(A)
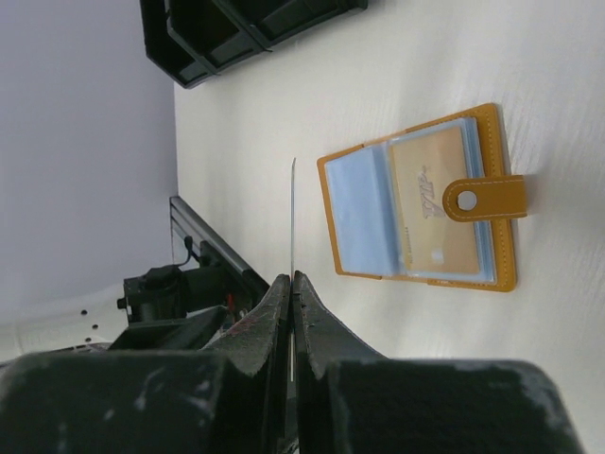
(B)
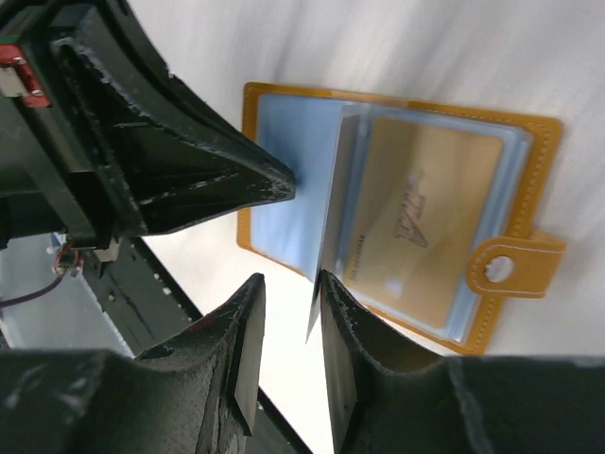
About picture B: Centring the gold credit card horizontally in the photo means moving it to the left.
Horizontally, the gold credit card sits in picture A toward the right.
